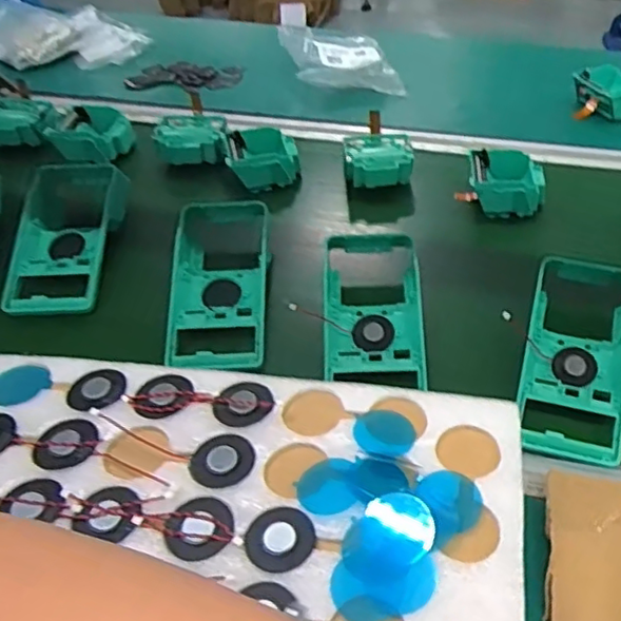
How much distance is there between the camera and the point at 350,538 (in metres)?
0.32

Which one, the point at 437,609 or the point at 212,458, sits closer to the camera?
the point at 437,609

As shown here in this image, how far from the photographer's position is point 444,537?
1.033 feet

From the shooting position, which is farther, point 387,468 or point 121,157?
point 121,157

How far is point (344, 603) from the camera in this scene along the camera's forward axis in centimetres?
29.9

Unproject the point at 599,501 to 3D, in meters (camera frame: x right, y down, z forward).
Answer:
(0.196, 0.130, 0.426)

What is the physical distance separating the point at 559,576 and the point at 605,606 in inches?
1.25

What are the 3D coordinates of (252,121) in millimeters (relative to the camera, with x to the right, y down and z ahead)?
(-68, -231, 829)

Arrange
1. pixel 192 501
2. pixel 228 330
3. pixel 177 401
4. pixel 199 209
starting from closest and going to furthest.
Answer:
1. pixel 192 501
2. pixel 177 401
3. pixel 228 330
4. pixel 199 209

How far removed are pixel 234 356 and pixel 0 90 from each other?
0.66 m

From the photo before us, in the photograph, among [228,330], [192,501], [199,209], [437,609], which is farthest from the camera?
[199,209]

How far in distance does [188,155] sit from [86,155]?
0.14 m

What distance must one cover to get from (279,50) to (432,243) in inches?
16.84

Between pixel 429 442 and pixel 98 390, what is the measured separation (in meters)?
0.20

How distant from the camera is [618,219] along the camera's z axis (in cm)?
67.9

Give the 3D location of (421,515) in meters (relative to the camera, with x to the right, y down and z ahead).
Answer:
(0.056, 0.103, 0.323)

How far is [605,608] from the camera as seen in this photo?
385 millimetres

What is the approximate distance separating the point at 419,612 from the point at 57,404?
0.781 ft

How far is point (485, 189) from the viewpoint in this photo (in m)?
0.68

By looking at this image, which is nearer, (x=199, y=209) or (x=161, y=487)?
(x=161, y=487)

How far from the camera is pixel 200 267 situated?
65.9 cm

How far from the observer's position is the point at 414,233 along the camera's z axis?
0.72 meters

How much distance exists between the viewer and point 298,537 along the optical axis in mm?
324
